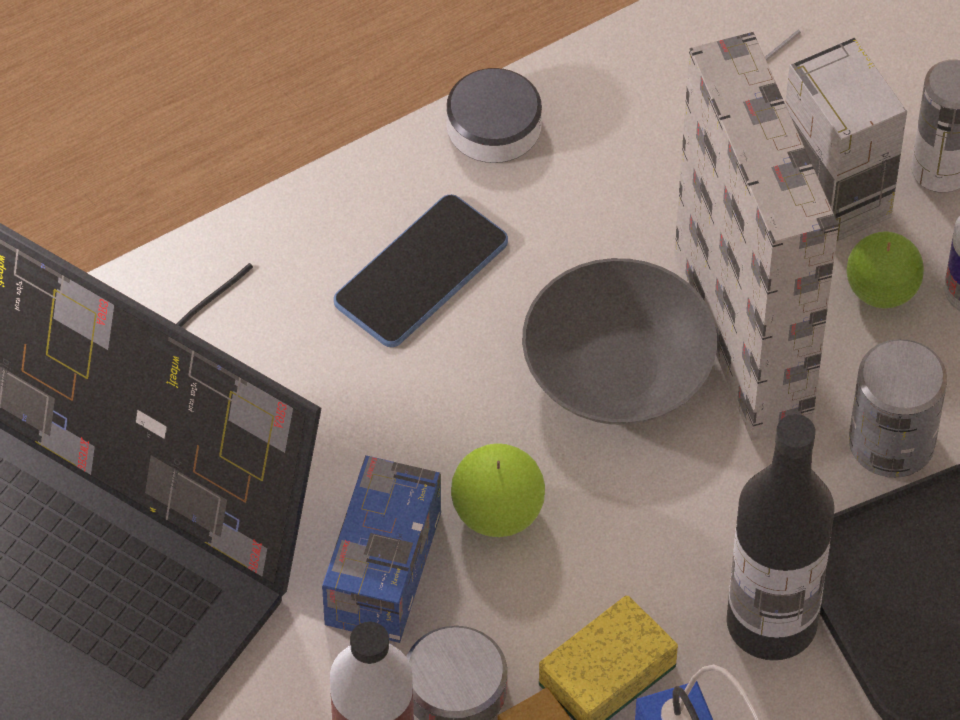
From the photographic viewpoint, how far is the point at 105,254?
4.412m

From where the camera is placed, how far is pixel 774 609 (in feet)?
10.915

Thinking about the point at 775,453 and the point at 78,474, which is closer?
the point at 775,453

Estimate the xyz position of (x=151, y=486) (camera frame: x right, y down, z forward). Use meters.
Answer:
(-0.274, 0.105, 3.434)

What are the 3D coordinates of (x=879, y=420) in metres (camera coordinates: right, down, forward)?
(0.332, 0.050, 3.421)

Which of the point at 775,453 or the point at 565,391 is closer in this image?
the point at 775,453

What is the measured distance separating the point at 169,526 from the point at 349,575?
0.179 meters

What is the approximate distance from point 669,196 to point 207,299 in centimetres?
42.0

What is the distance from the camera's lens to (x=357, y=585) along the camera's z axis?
3.360m

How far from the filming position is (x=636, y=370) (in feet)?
11.636

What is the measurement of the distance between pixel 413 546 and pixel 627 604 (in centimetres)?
18.2

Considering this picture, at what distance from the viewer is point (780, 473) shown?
319.7 cm

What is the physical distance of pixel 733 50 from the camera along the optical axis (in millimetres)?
3359

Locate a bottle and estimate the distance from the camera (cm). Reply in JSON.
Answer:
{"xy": [781, 549], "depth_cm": 324.5}

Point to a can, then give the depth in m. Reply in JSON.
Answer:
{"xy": [494, 115], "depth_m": 3.653}

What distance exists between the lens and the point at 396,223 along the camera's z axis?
3.633 m

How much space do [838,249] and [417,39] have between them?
3.460 feet

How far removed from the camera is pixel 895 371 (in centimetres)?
342.1
